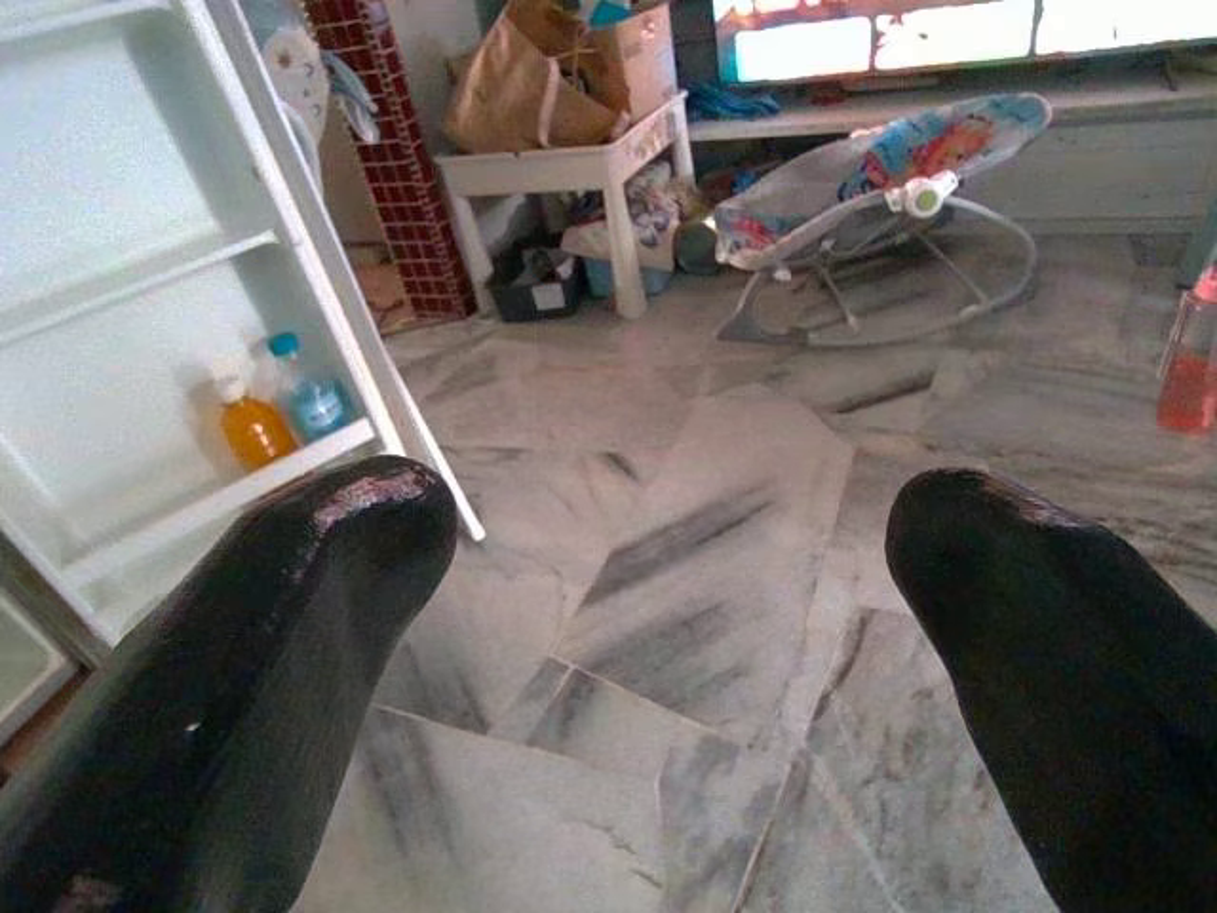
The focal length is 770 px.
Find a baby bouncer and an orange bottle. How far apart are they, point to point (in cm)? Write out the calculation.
Baby bouncer: at (871, 204), depth ≈ 142.9 cm
Orange bottle: at (255, 428), depth ≈ 82.1 cm
Gap across the image ≈ 96.7 cm
Depth gap = 142.9 - 82.1 = 60.8 cm
Straight-line distance = √(gap across the image² + depth gap²) = √(96.7² + 60.8²) = 114.2 cm
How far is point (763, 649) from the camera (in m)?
1.003
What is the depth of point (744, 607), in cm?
106.6
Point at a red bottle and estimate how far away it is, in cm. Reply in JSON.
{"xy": [1189, 360], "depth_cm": 114.0}
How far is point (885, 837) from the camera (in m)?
0.795
